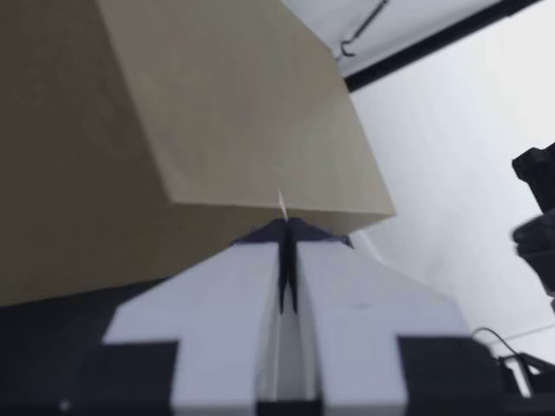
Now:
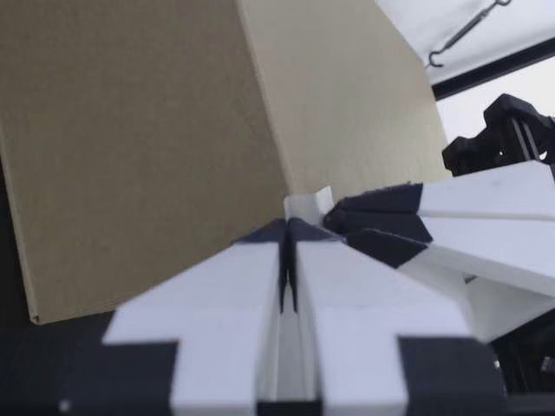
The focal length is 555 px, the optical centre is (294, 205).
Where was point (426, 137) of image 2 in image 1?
[331, 120]
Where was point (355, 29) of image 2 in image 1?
[245, 19]
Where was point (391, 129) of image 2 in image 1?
[287, 112]
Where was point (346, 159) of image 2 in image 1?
[230, 137]
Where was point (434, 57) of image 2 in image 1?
[345, 47]
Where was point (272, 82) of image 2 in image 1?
[139, 66]
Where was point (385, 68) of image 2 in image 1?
[282, 55]
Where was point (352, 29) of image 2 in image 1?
[240, 19]
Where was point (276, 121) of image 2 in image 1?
[143, 101]
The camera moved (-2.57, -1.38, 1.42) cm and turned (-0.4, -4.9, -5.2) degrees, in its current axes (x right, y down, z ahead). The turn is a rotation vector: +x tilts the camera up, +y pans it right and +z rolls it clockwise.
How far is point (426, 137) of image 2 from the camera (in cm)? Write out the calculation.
In image 1: (331, 120)
Lens distortion: small
With the camera's turn undone = (331, 120) rotated by (0.4, 4.9, 5.2) degrees = (387, 121)
Parallax in x = 387 - 426 = -39 px
Pixels from centre = 387 - 294 = 93 px
Depth = (focal length × move right - pixels from centre × move ahead) / parallax = (555 × (-2.57) - 93 × 1.42) / (-39) = (-1426.35 - 132.06) / (-39) = -1558.41 / (-39) = 40.0 cm
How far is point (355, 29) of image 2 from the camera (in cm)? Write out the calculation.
In image 1: (245, 19)
Lens distortion: small
With the camera's turn undone = (245, 19) rotated by (0.4, 4.9, 5.2) degrees = (310, 14)
Parallax in x = 310 - 355 = -45 px
Pixels from centre = 310 - 294 = 16 px
Depth = (focal length × move right - pixels from centre × move ahead) / parallax = (555 × (-2.57) - 16 × 1.42) / (-45) = (-1426.35 - 22.72) / (-45) = -1449.07 / (-45) = 32.2 cm
